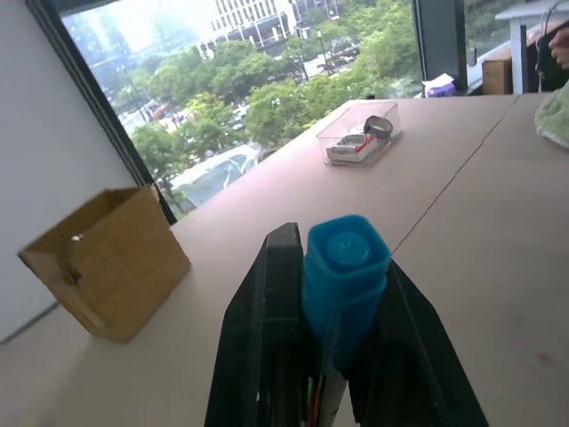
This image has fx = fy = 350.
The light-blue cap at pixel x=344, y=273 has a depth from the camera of 6 cm.
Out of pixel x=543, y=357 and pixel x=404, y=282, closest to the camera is pixel x=404, y=282.
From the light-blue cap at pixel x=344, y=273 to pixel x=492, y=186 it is 43 cm.
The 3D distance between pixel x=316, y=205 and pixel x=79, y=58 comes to 54 cm.
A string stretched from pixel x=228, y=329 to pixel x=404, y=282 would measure 4 cm.
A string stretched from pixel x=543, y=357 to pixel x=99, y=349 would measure 42 cm.
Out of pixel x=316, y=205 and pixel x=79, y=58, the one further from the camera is pixel x=79, y=58.
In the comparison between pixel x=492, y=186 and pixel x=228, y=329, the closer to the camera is pixel x=228, y=329.
